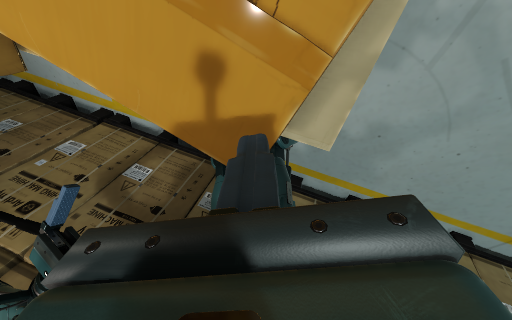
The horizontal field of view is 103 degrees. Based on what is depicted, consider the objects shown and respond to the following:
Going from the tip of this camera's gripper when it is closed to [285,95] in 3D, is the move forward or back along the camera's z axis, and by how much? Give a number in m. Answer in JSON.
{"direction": "forward", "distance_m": 0.040}

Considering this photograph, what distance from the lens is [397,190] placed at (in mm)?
1316

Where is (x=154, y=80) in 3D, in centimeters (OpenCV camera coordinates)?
(-11.3, -8.9, 22.9)

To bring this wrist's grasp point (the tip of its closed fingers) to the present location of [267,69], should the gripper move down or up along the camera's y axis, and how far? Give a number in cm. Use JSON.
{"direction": "up", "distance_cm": 7.1}

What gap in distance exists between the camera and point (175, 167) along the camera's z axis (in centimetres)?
138.4

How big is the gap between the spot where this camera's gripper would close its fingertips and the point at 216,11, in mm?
117

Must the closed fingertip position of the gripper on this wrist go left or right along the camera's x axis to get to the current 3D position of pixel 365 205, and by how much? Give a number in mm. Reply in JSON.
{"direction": "right", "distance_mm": 33}

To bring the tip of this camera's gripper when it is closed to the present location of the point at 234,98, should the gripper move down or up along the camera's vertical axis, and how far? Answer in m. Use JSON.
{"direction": "up", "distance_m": 0.053}

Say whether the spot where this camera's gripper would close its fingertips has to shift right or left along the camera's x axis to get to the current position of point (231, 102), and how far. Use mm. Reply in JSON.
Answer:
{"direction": "left", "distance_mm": 25}

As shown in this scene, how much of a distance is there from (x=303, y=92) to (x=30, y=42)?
1.110 ft

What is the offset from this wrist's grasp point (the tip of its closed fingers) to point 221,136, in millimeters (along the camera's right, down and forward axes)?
(-41, -18, 95)

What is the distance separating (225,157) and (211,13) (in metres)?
0.152

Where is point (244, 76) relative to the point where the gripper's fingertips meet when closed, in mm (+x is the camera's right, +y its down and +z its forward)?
(-10, -69, 42)

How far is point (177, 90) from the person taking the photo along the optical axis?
227 mm

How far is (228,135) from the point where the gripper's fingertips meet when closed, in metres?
0.098

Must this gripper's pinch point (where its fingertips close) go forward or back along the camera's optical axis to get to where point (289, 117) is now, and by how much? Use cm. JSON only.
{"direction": "forward", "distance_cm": 5.2}

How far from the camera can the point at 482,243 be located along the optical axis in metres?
1.352

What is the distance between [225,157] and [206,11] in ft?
0.503

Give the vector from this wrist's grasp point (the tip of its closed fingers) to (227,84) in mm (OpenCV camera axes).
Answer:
(-28, -65, 52)

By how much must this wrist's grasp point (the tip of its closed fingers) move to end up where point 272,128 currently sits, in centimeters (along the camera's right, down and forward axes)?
(1.8, -2.3, 6.6)
